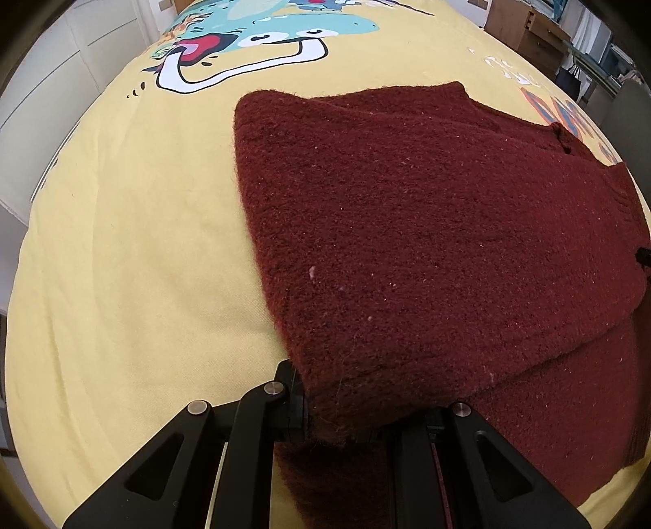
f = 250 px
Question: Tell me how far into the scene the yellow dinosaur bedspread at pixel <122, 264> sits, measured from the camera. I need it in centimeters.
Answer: 12.3 centimeters.

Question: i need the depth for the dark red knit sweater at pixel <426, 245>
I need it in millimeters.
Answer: 103 millimeters.

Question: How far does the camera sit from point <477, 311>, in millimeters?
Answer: 96 millimeters.

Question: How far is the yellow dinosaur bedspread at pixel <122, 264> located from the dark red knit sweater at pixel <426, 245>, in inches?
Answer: 7.0 inches.

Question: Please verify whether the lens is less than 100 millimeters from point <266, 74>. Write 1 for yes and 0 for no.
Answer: 0

